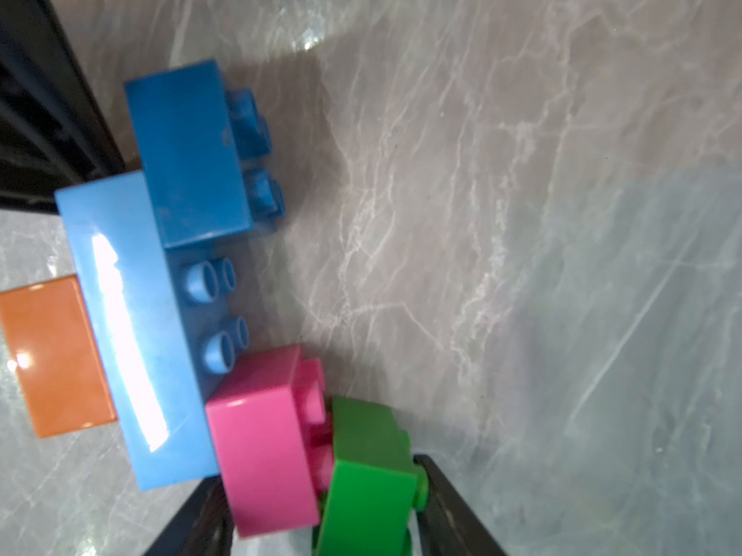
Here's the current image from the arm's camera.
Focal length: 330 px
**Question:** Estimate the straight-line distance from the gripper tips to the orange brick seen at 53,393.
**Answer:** 7.0 cm

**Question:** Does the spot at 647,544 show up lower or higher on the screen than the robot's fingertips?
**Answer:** Lower

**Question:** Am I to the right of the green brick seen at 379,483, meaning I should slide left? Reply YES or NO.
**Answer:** NO

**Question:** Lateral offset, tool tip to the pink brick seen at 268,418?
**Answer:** Left: 1.3 cm

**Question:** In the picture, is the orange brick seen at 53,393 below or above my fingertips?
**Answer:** Above

